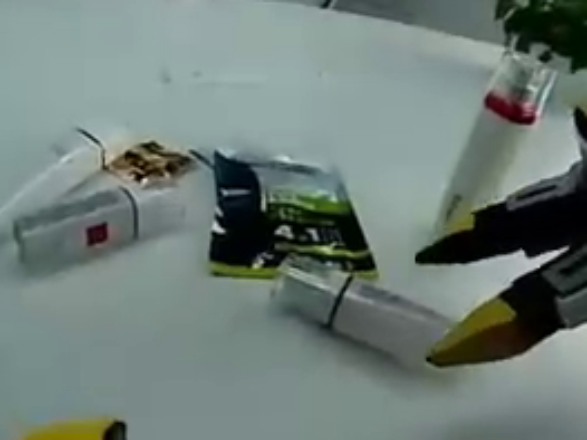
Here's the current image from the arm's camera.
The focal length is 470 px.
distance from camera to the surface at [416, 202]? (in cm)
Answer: Approximately 43.2 centimetres.
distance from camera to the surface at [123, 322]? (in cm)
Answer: Approximately 25.7 centimetres.
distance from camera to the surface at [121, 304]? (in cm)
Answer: Approximately 26.6 centimetres.
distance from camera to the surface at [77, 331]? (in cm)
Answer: Approximately 24.2 centimetres.
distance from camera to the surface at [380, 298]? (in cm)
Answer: Approximately 27.1 centimetres.
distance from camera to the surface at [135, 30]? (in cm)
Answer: Approximately 70.8 centimetres.
